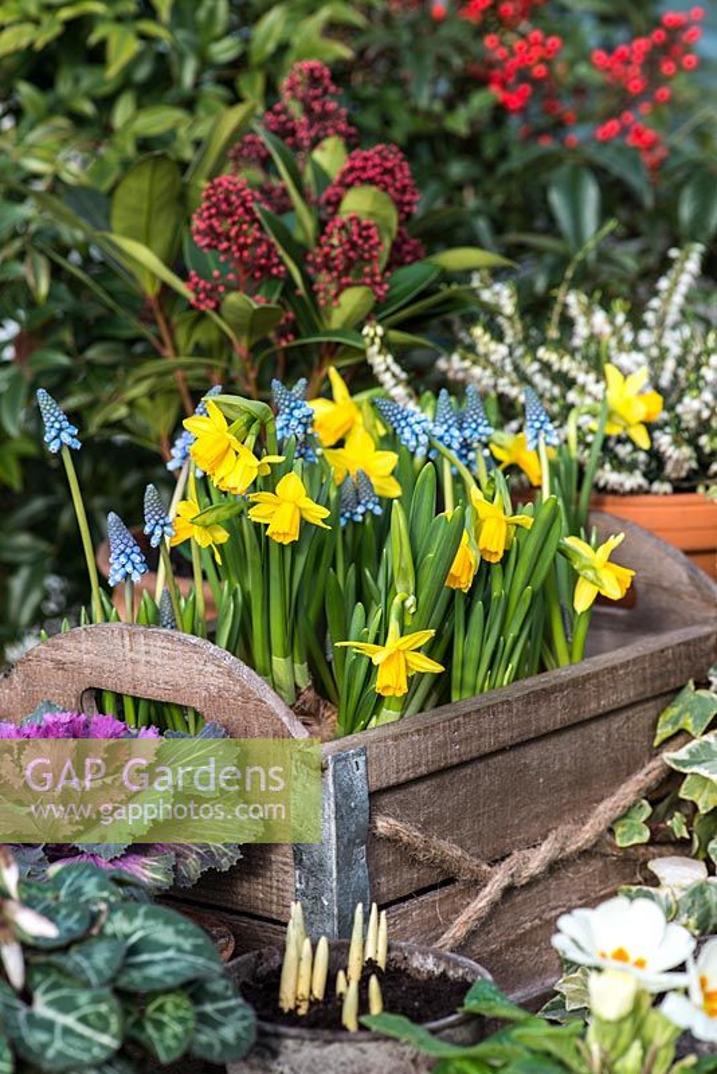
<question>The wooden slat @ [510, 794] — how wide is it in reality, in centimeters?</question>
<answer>My estimate is 6.3 cm.</answer>
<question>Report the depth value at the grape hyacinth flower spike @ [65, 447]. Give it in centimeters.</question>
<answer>Looks like 138.3 cm.</answer>
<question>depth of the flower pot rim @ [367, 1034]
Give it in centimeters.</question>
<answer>Approximately 114.8 cm.</answer>
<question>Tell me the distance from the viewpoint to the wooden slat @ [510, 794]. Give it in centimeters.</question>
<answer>It's roughly 142.5 cm from the lens.</answer>
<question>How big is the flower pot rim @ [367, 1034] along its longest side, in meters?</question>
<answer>It's about 0.123 m long.</answer>
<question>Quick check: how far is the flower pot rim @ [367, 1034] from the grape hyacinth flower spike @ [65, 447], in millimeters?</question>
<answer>433 mm</answer>
